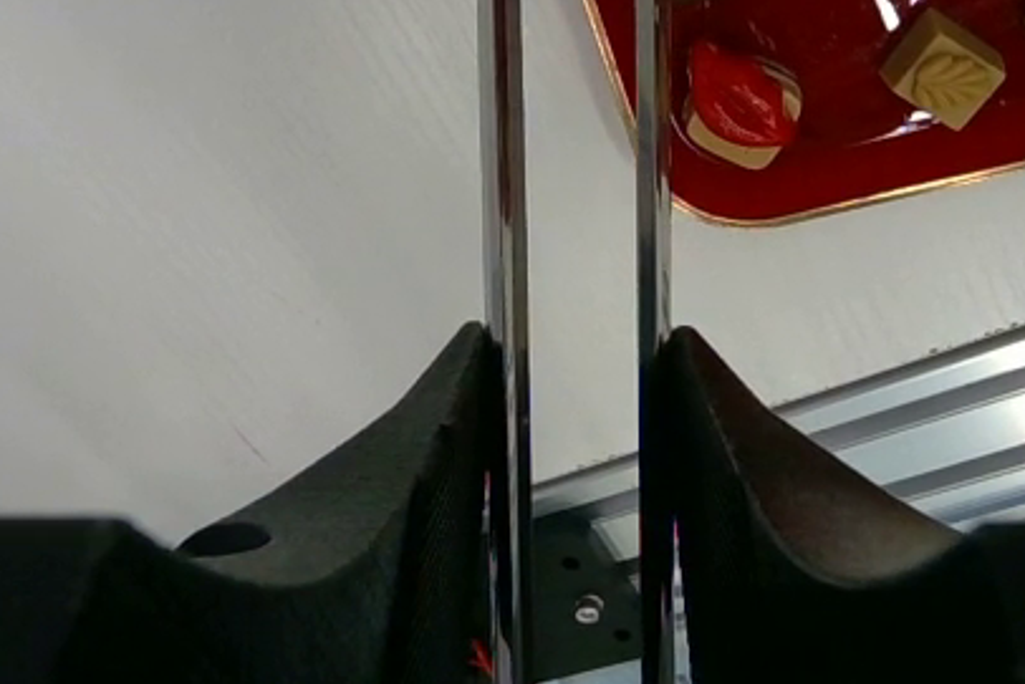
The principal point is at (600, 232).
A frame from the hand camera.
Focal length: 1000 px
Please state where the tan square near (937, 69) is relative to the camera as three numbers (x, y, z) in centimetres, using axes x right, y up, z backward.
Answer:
(8.0, 3.9, -23.6)
